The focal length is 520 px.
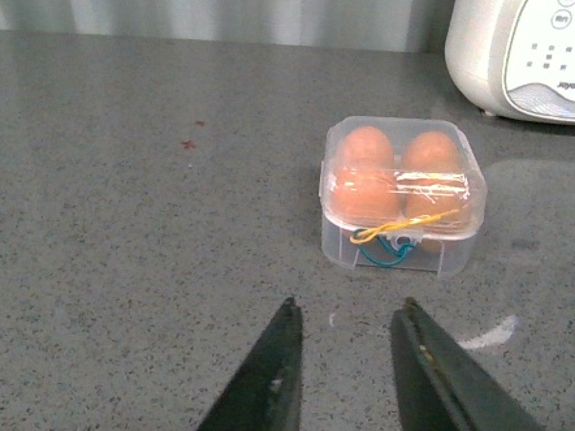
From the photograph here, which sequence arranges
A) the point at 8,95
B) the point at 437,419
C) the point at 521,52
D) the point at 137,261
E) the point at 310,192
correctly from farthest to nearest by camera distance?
the point at 8,95 > the point at 521,52 > the point at 310,192 > the point at 137,261 > the point at 437,419

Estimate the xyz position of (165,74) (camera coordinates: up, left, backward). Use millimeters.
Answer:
(169, 147, -626)

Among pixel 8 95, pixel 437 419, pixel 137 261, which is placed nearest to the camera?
pixel 437 419

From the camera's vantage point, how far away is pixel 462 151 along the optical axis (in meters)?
0.332

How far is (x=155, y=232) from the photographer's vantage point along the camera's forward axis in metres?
0.348

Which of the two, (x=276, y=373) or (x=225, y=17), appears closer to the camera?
(x=276, y=373)

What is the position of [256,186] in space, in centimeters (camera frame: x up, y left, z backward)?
(2.2, 2.4, -40.2)

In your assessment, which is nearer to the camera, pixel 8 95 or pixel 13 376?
pixel 13 376

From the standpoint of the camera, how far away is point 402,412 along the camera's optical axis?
0.302 feet

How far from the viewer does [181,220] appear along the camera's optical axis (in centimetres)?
36.1

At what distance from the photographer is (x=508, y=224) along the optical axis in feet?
1.231

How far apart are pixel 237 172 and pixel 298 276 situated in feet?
0.442

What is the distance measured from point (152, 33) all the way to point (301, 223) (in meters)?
0.501

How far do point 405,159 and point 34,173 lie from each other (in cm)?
28.4

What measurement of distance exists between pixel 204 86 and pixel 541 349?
0.450 meters

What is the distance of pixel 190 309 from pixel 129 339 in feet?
0.119

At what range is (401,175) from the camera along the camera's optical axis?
0.312 metres

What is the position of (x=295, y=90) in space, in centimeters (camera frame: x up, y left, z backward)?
(14.3, -1.0, -59.3)

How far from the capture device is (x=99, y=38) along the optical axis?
74.5cm

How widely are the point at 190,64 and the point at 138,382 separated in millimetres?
505

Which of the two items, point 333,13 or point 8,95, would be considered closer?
point 8,95

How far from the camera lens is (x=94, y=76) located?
608 mm

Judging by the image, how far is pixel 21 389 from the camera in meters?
0.241
